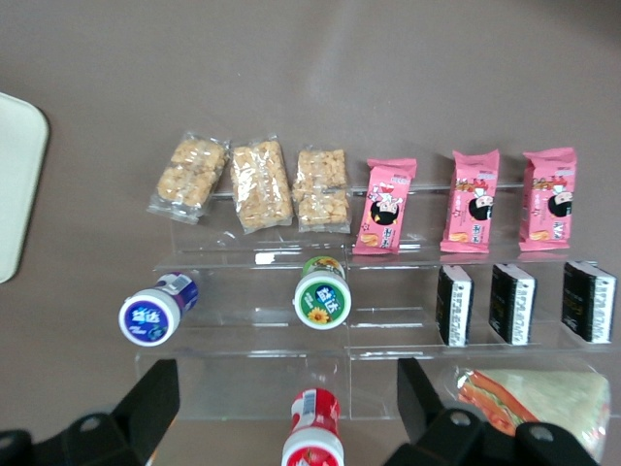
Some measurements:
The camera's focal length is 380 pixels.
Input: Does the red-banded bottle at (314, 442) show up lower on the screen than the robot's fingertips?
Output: yep
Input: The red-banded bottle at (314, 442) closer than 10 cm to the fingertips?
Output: nope
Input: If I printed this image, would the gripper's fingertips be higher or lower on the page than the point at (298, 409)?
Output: higher
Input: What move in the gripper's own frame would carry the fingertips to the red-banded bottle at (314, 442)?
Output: right: 0.9 cm, then down: 14.6 cm, then forward: 14.8 cm
